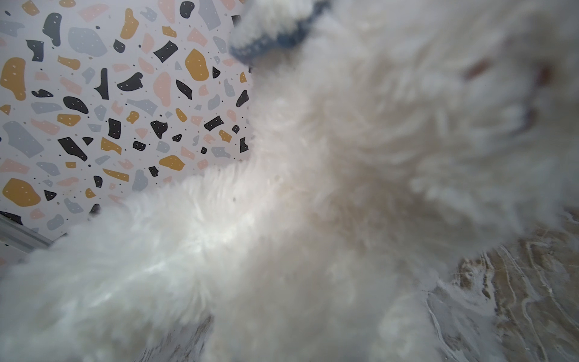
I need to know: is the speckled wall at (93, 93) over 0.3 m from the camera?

Yes.

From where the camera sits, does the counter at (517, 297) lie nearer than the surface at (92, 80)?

Yes.

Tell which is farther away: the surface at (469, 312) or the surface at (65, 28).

surface at (65, 28)

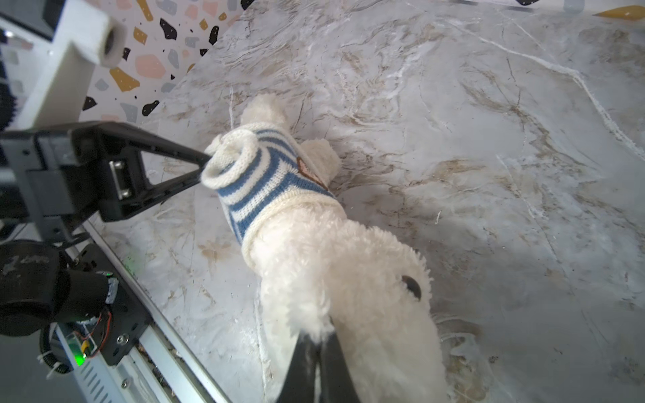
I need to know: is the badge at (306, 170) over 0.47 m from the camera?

No.

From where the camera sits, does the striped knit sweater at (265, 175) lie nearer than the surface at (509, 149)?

Yes.

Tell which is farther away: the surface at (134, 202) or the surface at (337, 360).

surface at (134, 202)

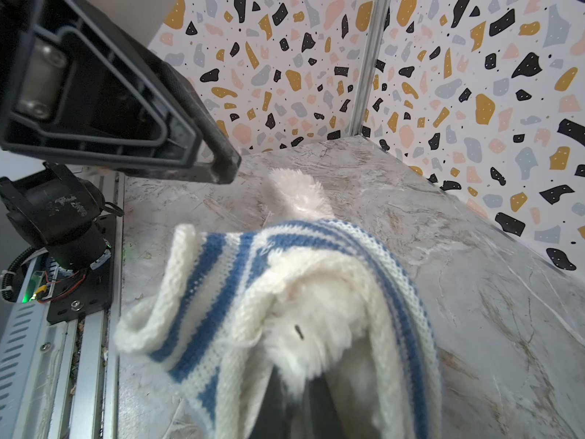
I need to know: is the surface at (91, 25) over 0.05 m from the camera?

Yes.

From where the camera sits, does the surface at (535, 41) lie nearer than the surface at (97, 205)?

No.

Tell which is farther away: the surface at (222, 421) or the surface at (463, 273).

surface at (463, 273)

